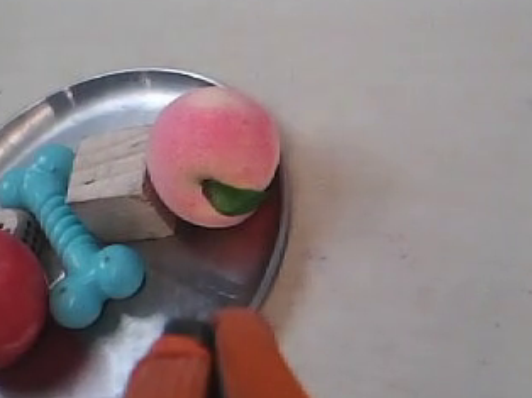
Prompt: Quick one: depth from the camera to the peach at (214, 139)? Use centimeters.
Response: About 44.5 cm.

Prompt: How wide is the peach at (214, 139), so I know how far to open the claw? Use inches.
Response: Best guess: 2.8 in.

